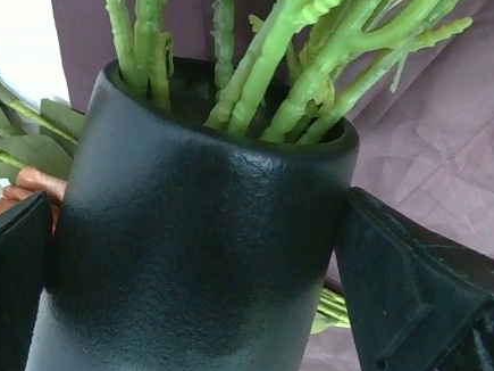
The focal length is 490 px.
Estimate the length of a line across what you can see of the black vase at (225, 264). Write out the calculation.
Real size ≈ 6.9 cm
Edge pixels: (59, 220), (320, 289)
Size in the image = √((320 - 59)² + (289 - 220)²) = 270 px
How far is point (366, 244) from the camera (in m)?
0.115
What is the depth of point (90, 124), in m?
0.121
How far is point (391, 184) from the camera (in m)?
0.178
